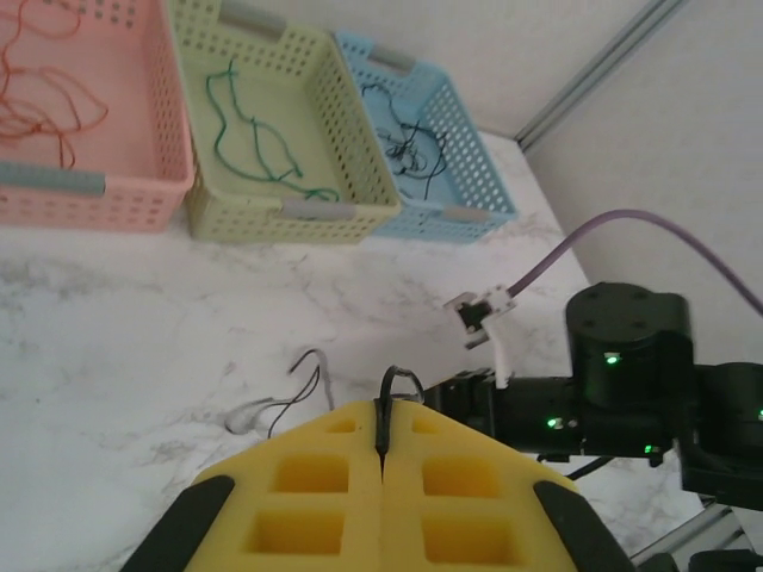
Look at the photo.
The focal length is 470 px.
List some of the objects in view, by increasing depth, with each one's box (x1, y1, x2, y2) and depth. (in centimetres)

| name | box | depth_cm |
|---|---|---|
| pink plastic basket | [0, 0, 193, 231] | 44.3 |
| yellow-green plastic basket | [168, 0, 401, 243] | 62.8 |
| blue plastic basket | [335, 31, 517, 243] | 68.8 |

